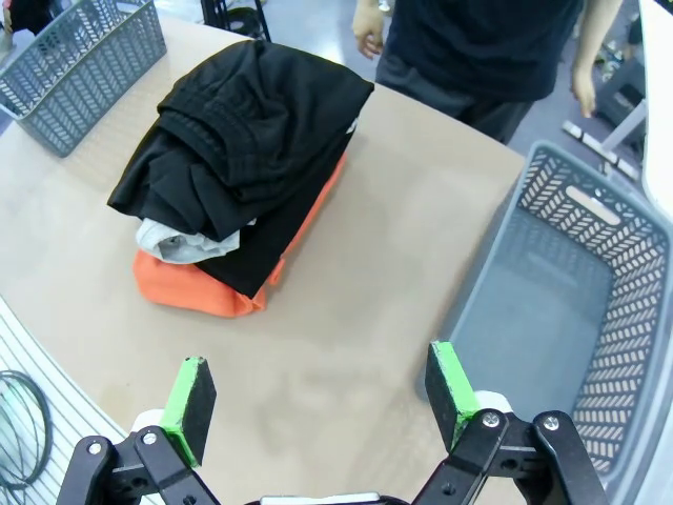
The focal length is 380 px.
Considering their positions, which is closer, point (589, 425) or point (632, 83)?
point (589, 425)

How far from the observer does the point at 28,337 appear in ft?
1.338

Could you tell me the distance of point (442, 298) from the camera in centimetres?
43.4

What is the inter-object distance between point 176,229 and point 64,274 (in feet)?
0.882

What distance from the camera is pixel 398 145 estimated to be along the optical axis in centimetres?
50.5

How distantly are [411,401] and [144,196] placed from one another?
35.4 centimetres

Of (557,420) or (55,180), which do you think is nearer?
(557,420)

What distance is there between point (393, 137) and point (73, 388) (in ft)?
1.799

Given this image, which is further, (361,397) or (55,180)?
(55,180)

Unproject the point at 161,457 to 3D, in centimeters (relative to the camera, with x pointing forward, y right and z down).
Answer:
(7.9, -4.3, 4.8)

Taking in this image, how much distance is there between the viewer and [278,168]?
0.338 m

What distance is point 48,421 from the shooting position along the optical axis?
0.369 meters

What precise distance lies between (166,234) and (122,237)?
0.630ft

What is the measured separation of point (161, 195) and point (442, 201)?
0.336 metres

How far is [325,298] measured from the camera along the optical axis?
0.433 m

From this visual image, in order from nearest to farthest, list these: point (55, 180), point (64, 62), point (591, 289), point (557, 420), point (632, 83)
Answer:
1. point (557, 420)
2. point (591, 289)
3. point (55, 180)
4. point (64, 62)
5. point (632, 83)

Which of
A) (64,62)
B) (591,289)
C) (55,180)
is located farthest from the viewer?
(64,62)

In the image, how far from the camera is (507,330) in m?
0.418

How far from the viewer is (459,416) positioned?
9.5 centimetres

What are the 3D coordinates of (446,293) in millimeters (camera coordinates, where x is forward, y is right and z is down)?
(437, 131, 35)

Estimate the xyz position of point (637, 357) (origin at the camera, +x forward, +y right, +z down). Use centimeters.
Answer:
(31.1, 32.6, 10.1)

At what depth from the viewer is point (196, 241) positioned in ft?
1.077

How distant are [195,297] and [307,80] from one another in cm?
25.5
